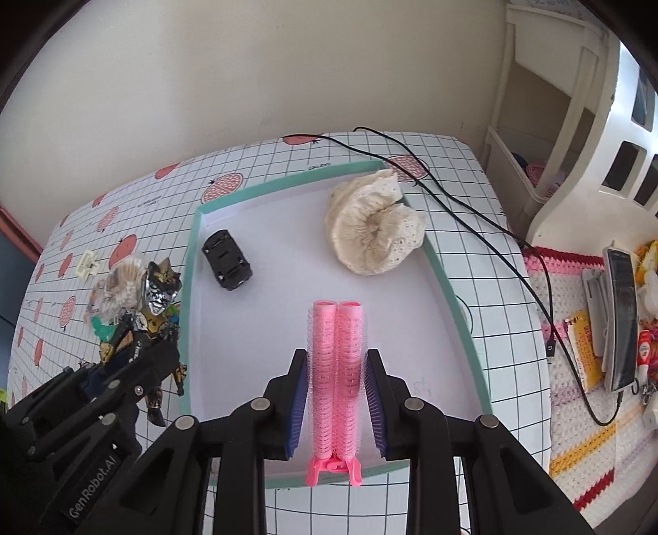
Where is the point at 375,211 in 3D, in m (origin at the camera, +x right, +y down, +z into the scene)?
(0.036, -0.069, 0.211)

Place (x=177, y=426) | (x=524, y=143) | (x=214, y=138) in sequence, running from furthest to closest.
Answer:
(x=214, y=138), (x=524, y=143), (x=177, y=426)

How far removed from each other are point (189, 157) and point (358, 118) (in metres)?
0.382

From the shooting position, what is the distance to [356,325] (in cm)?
10.5

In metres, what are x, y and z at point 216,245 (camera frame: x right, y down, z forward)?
(-0.119, -0.045, 0.235)

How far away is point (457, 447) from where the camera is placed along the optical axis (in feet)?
0.205

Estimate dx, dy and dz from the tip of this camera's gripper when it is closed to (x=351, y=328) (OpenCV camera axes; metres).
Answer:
(0.006, -0.021, -0.025)

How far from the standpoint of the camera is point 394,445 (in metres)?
0.064

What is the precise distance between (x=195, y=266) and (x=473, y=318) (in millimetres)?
283

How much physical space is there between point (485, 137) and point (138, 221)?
26.29 inches

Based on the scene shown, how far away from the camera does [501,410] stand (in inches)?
6.32

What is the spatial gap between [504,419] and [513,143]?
482mm

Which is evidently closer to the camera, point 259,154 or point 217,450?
point 217,450

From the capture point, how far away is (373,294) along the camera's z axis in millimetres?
218

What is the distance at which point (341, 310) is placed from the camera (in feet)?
0.350

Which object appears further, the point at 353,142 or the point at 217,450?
the point at 353,142

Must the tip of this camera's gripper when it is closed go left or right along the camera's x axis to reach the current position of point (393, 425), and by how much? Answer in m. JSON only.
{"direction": "right", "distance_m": 0.018}

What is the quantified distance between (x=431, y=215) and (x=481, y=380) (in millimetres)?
183

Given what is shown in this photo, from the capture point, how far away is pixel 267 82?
32.5cm

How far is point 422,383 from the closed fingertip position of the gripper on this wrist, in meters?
0.090

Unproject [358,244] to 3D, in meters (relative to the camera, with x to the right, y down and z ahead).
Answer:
(0.022, -0.041, 0.220)

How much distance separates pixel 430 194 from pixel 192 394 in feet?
1.069

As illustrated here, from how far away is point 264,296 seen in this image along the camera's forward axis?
22.8 centimetres

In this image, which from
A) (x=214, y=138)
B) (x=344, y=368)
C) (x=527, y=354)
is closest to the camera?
(x=344, y=368)

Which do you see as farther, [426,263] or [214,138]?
[214,138]

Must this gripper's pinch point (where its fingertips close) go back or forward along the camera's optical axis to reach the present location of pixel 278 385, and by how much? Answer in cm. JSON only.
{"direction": "back", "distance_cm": 3.8}

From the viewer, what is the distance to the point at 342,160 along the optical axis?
31.7 cm
